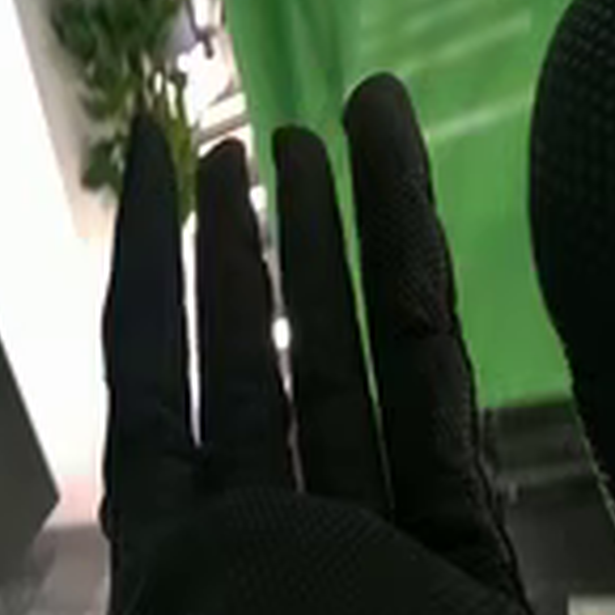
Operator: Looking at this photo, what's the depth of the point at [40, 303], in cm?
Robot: I'd say 256.2 centimetres.
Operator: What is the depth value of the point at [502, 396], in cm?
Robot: 129.5 centimetres or so.
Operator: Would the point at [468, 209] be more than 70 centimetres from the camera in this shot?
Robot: yes
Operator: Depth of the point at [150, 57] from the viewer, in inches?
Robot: About 100.5 inches.
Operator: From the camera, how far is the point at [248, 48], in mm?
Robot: Roughly 1256 millimetres from the viewpoint.
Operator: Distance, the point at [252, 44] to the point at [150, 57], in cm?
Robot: Estimated: 152.8 centimetres.
